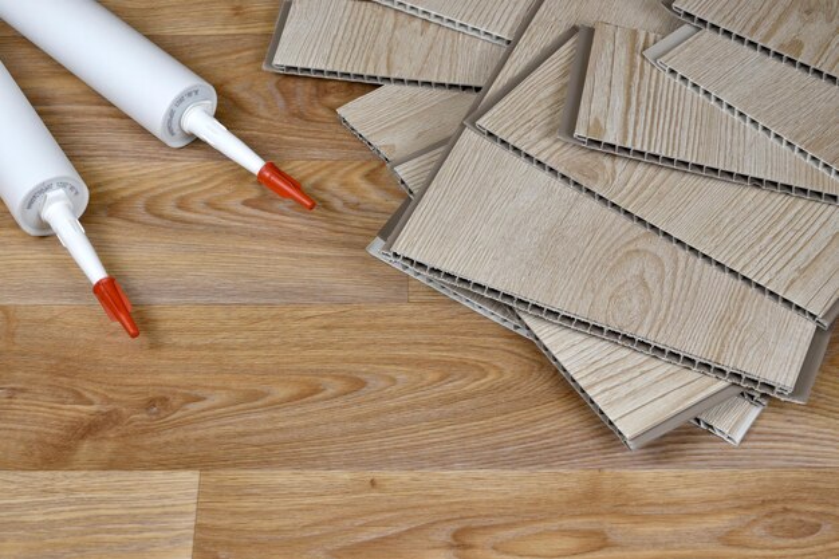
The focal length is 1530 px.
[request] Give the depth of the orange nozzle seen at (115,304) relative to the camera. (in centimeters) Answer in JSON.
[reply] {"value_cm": 92.4}
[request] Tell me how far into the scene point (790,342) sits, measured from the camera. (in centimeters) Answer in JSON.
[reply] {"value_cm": 88.7}
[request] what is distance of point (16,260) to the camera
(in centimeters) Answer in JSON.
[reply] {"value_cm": 98.0}
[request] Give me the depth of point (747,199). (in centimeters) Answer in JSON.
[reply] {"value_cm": 92.8}
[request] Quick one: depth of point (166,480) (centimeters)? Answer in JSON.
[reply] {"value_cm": 88.3}
